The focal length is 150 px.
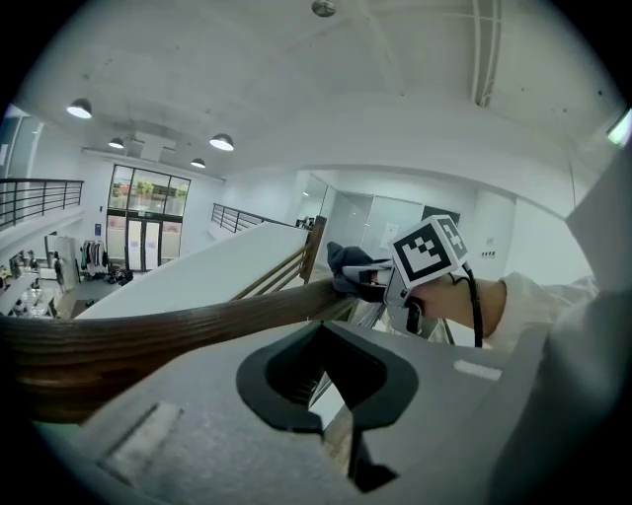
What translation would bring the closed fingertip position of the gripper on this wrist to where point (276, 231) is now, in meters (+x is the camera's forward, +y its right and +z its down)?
(1.786, -0.568, -0.305)

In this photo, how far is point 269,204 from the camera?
3.582m

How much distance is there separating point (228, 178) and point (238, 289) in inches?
224.49

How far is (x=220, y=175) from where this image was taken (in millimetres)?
5234

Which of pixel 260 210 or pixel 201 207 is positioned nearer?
pixel 260 210

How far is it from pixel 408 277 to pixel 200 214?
796.1 centimetres

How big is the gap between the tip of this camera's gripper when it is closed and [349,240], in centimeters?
414.5

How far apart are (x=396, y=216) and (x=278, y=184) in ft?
9.665

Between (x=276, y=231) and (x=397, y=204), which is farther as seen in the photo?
(x=397, y=204)

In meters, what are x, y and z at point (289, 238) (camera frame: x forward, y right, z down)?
(2.110, -0.418, -0.177)

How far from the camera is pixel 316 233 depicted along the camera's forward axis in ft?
7.935

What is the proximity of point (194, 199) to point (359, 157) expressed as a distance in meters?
7.005

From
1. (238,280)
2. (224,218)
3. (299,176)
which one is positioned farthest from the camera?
(224,218)

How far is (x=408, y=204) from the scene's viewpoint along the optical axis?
10.500 feet

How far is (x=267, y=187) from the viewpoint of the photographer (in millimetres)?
3643

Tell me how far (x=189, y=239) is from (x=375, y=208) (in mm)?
7664

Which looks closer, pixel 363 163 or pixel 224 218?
pixel 363 163

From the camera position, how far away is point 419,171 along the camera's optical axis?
1494 mm

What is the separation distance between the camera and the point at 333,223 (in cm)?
447.6

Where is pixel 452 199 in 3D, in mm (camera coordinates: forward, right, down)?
(2537, 2922, -1115)

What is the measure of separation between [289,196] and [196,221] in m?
5.538

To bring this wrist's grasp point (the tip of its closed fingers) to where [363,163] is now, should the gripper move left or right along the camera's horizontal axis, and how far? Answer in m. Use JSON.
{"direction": "right", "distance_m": 0.603}

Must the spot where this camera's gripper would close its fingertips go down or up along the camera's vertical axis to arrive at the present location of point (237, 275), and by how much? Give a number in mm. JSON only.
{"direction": "down", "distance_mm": 241}

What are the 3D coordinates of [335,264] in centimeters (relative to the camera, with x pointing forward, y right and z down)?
(29.9, 3.3, 2.9)

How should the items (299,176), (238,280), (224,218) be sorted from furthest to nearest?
(224,218), (299,176), (238,280)

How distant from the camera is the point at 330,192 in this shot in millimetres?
4236

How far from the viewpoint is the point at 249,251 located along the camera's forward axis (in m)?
1.665
